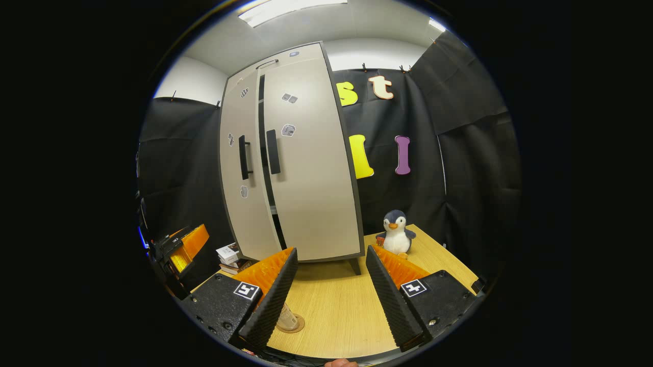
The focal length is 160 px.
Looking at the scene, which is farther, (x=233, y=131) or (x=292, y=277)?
(x=233, y=131)

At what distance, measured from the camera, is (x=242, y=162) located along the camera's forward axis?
423mm

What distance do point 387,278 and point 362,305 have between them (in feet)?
1.28

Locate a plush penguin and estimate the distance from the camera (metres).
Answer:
[396,232], 0.538 metres

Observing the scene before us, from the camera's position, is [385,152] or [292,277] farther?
[385,152]

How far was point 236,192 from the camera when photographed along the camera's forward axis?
49.0 cm

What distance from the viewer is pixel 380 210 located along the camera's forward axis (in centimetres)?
96.8

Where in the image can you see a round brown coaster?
(296, 325)

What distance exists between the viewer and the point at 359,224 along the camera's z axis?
1.472 feet

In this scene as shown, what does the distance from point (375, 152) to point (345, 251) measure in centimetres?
71.1

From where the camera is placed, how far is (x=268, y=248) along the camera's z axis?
476mm

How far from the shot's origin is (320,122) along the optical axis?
40.4cm

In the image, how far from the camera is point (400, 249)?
522 millimetres

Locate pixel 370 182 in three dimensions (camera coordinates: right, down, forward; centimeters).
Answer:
(26.7, -9.5, 93.0)

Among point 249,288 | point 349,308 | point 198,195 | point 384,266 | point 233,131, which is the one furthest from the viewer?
point 198,195

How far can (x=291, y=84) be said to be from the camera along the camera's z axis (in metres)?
0.38

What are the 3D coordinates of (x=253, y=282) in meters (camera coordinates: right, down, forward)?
(-0.052, 0.069, 0.081)

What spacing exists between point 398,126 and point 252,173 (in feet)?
3.09

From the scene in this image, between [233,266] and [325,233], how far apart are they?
1.668ft

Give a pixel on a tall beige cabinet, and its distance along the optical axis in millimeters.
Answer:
[285, 153], 423 millimeters
